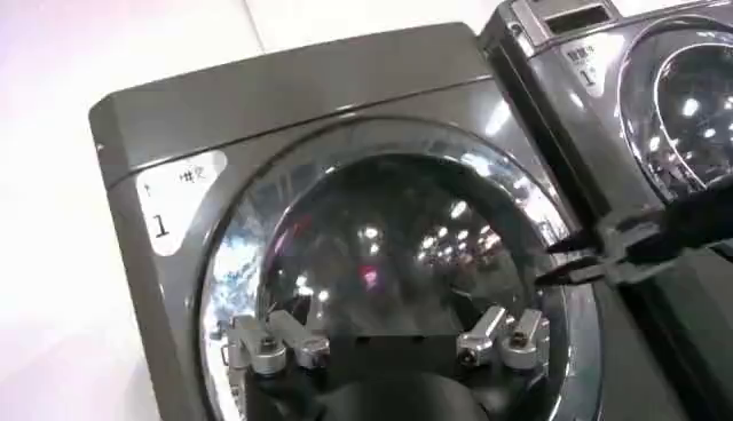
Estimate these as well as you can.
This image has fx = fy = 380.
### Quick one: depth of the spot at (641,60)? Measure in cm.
85.7 centimetres

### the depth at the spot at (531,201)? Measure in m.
0.551 metres

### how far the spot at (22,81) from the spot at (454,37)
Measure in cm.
152.2 centimetres

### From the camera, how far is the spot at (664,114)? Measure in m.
0.839 metres

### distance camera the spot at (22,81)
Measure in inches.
52.7 inches

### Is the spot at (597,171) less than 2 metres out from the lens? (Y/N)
Y

